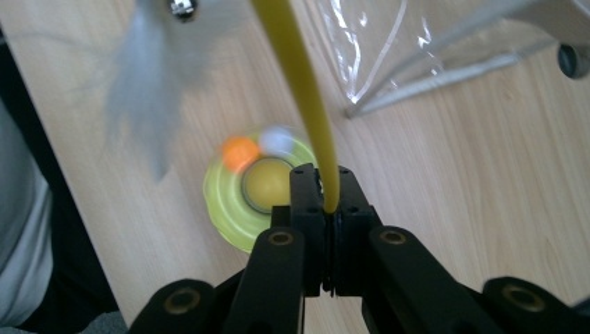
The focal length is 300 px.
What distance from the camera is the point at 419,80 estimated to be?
297mm

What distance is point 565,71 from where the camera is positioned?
329 mm

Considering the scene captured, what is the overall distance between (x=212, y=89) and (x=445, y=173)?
0.783 ft

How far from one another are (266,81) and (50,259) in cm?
28.5

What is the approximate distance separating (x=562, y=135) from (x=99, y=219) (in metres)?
0.466

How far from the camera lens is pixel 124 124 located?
0.251 meters

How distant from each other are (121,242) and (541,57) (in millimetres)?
454

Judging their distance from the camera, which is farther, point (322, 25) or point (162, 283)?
point (322, 25)

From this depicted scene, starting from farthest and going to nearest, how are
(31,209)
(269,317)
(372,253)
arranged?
1. (31,209)
2. (372,253)
3. (269,317)

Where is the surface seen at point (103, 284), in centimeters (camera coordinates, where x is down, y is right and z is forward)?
(12.8, -20.7, 32.5)

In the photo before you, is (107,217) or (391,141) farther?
(391,141)

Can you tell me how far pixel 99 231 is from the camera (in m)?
0.248

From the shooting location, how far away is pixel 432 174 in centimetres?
30.0

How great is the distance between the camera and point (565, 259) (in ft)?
1.072

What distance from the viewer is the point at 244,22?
0.268 meters

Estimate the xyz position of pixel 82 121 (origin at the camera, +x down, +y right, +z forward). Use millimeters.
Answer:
(-37, -173, 246)

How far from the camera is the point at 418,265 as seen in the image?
0.063 meters
